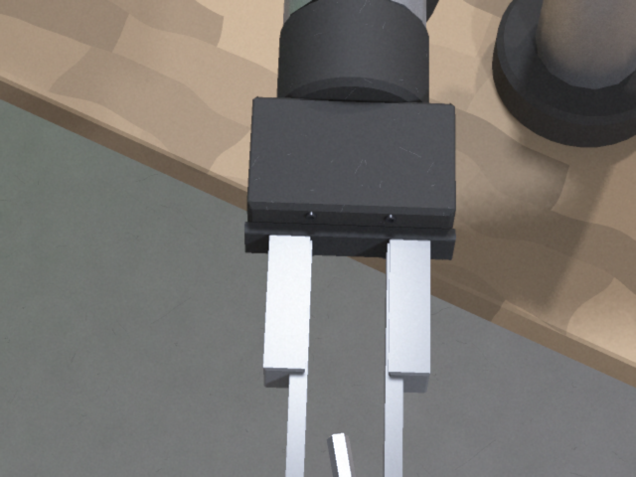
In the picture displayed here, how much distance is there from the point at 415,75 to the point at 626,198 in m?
0.340

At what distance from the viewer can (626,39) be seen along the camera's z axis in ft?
3.411

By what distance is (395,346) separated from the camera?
0.738 metres

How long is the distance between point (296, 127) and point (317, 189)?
0.105 ft

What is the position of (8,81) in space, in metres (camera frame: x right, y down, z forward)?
(-0.196, -0.099, 1.119)

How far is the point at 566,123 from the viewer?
1.080m

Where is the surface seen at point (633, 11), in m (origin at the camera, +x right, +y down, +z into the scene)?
(0.181, -0.130, 1.013)

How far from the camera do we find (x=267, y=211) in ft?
2.482

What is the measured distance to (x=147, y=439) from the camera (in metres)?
1.671

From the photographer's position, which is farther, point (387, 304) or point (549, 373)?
point (549, 373)

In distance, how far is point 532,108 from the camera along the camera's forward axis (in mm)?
1085

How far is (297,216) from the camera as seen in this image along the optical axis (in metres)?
0.760

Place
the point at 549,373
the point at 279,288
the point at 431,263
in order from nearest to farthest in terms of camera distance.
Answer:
the point at 279,288, the point at 431,263, the point at 549,373

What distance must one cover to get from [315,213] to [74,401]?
3.191 feet

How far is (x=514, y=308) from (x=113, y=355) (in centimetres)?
73.0

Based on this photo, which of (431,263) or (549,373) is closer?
(431,263)

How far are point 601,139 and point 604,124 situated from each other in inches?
0.71

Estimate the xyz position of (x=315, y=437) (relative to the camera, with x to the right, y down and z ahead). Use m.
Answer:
(-0.002, 0.189, 1.676)

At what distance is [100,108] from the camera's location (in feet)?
3.643

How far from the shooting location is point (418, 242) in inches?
29.95

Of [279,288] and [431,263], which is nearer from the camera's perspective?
[279,288]

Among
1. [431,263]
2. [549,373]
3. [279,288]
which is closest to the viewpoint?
[279,288]

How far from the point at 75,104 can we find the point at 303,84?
1.197 ft
